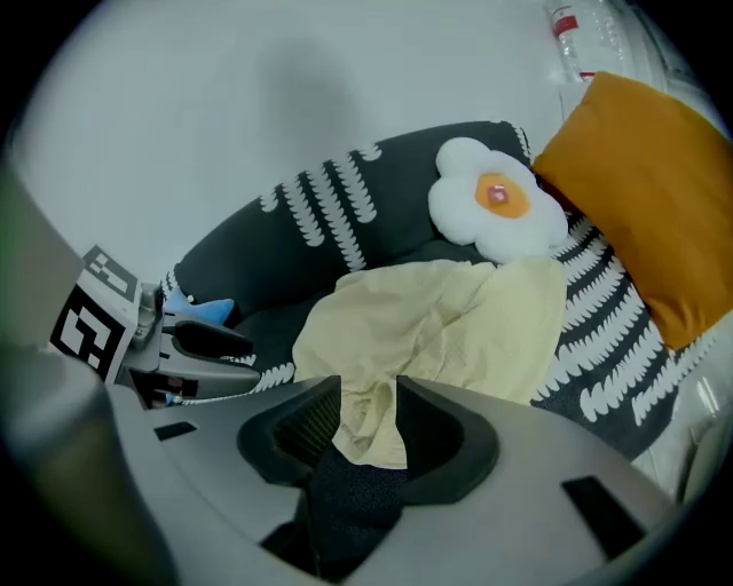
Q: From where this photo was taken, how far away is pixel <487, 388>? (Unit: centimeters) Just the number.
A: 14.9
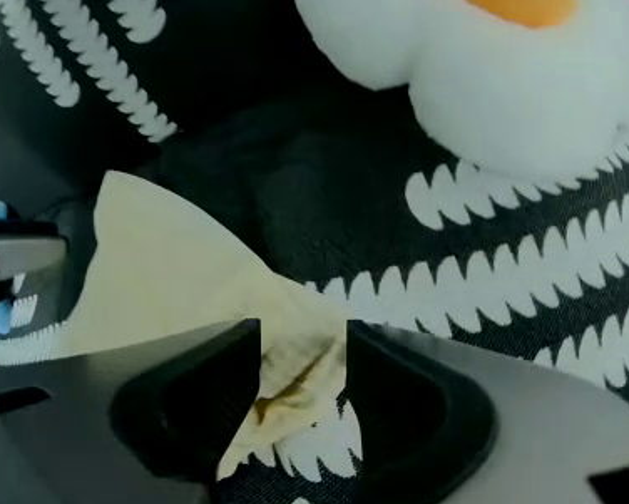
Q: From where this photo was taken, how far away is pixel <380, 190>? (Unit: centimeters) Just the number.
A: 17.0
